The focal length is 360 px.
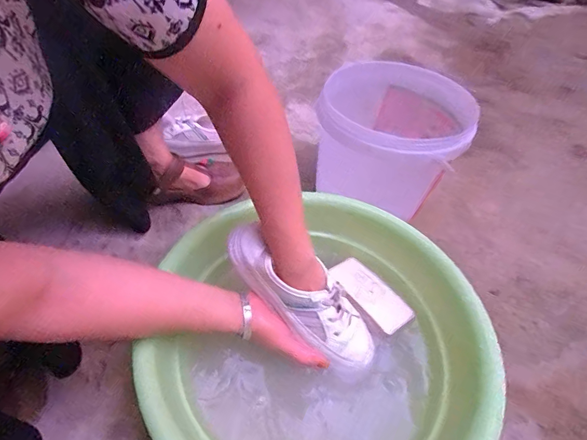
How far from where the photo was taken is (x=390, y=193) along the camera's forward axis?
60.4 centimetres

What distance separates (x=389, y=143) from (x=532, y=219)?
40.7cm

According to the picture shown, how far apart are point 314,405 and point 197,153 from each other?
1.714 ft

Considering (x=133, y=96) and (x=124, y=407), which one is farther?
(x=133, y=96)

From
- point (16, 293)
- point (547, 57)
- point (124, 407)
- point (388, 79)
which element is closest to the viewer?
point (16, 293)

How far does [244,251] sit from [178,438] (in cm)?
19.0

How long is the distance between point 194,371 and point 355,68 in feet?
1.956

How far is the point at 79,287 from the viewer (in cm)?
29.1

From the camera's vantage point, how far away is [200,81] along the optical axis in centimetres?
29.3

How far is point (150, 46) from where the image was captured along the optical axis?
25.0 cm

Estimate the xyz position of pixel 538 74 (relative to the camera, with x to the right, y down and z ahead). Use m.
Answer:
(0.750, -0.447, 1.161)

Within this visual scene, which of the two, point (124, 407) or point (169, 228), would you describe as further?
point (169, 228)

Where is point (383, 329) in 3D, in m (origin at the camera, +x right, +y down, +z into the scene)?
(0.110, 0.136, 0.454)

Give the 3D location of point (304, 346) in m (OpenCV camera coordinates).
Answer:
(0.013, 0.149, 0.425)

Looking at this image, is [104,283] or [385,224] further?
[385,224]

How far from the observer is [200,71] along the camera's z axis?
286 mm

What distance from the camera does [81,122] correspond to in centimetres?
46.1

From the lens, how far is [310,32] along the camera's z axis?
1.242 metres

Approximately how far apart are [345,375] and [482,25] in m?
1.479

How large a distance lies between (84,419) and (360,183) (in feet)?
1.656

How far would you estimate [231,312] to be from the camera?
393 mm

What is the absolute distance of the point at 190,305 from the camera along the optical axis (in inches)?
14.29

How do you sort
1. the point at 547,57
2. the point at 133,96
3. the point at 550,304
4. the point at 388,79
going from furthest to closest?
the point at 547,57, the point at 388,79, the point at 550,304, the point at 133,96
